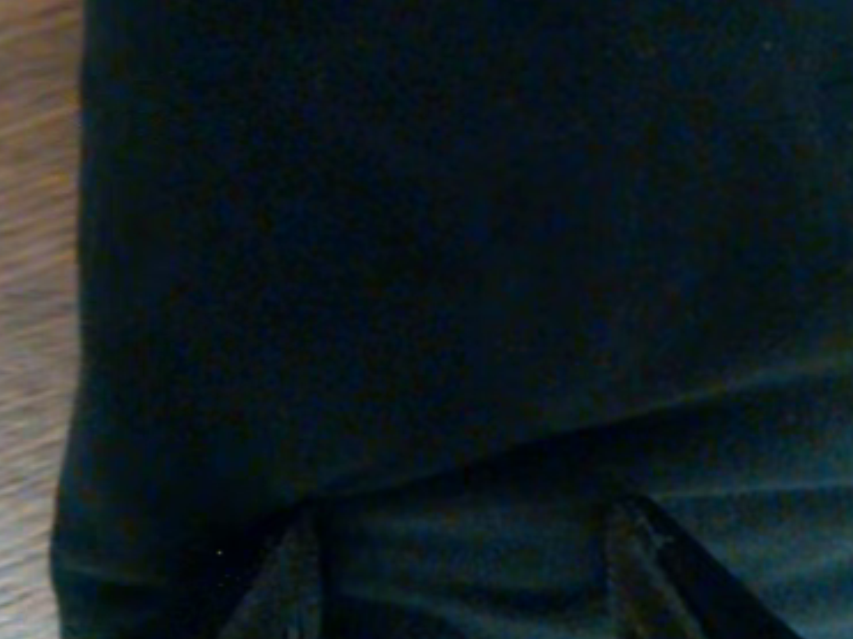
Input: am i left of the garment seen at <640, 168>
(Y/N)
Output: Y.
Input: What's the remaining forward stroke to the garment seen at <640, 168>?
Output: 3.6 centimeters or so.
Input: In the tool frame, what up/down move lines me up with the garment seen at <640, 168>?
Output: The gripper should go 3.6 centimeters up.
